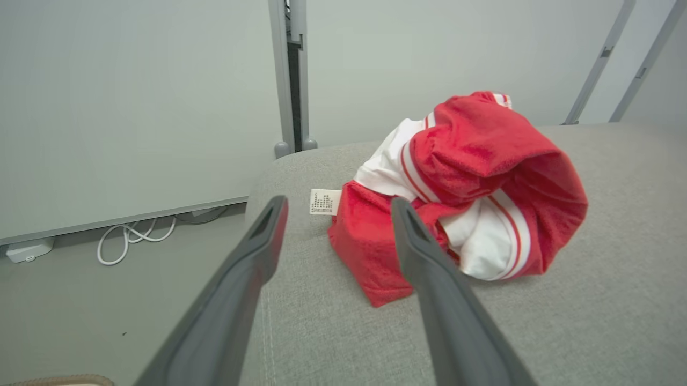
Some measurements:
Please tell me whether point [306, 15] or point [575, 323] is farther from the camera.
Point [306, 15]
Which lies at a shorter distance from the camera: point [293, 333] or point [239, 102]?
Point [293, 333]
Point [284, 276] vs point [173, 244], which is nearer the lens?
Point [284, 276]
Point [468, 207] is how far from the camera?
~8 inches
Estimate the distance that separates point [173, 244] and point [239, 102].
~17 inches
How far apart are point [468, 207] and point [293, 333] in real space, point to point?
~7 inches
